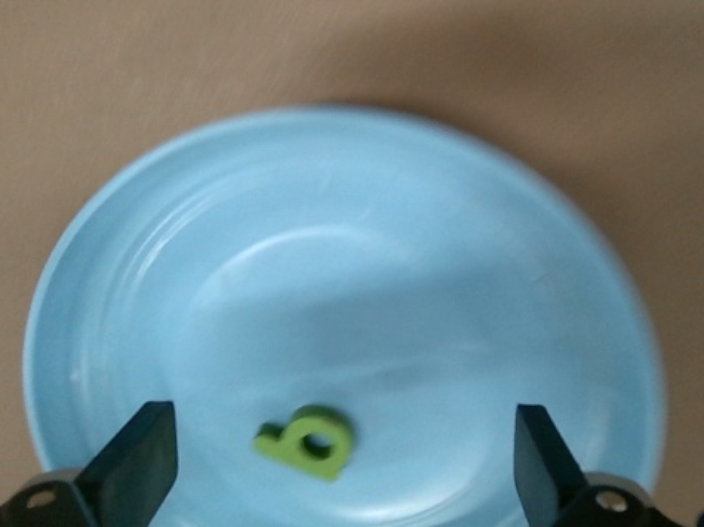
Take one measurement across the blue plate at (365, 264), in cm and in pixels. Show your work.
Real size ≈ 18.7 cm
Edge pixels: (27, 338), (651, 338)
Size in pixels = 651 - 27 = 624 px
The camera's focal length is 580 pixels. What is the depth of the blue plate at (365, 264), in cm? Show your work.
Distance from the camera = focal length * real size / size in pixels = 580 * 18.7 / 624 = 17.4 cm
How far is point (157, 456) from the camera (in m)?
0.14
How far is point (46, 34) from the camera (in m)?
0.18
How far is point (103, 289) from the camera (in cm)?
19.0
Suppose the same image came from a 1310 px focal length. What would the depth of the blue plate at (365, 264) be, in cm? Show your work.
Distance from the camera = focal length * real size / size in pixels = 1310 * 18.7 / 624 = 39.3 cm
